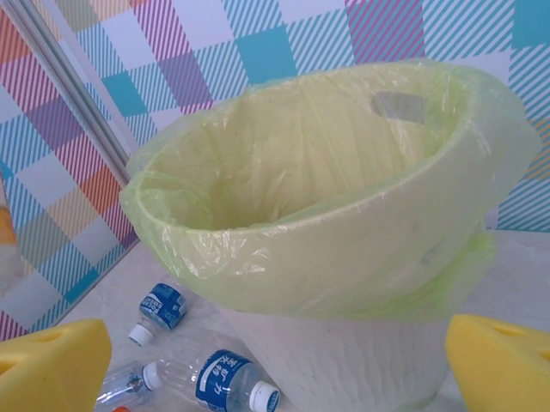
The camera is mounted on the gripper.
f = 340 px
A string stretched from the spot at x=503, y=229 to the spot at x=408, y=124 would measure 30.3 cm.
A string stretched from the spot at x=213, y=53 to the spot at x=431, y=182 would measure 47.6 cm.
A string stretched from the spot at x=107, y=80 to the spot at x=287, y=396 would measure 66.8 cm.
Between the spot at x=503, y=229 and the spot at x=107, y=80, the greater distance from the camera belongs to the spot at x=107, y=80.
